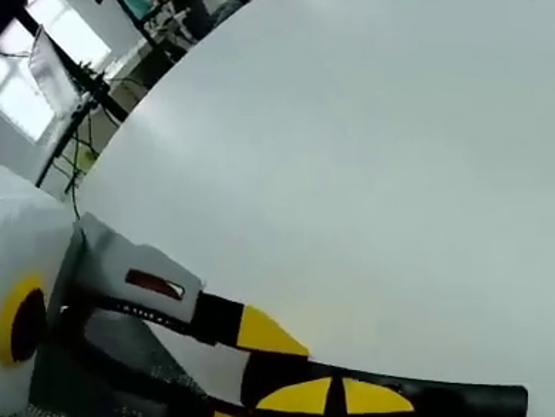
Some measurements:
**Question:** What depth would a depth sensor at the camera report for point (379, 91)? Answer in a sentence.
**Answer:** The z-distance from the camera to point (379, 91) is 0.239 m.

**Question:** Please compute the straight-line distance between point (439, 97) and point (379, 91). Answer in a sentence.
**Answer:** distance from point (439, 97) to point (379, 91) is roughly 0.054 m

**Question:** Compute the depth of point (184, 6) in camera coordinates. Answer in a sentence.
**Answer:** Seen from the camera, point (184, 6) lies at a depth of 1.744 m.

